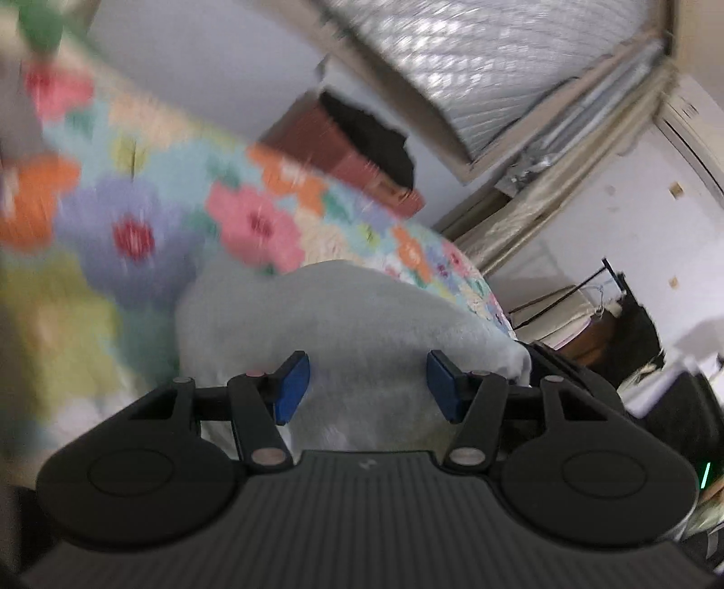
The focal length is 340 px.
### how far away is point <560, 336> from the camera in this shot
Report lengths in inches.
51.0 in.

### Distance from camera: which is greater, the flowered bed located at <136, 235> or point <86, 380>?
The flowered bed located at <136, 235> is further.

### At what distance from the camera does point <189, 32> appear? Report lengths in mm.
About 542 mm.

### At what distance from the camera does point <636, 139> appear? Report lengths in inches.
Approximately 53.4 in.

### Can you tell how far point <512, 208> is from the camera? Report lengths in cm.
That's 148.3 cm.

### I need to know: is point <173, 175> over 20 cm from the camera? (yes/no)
Yes.

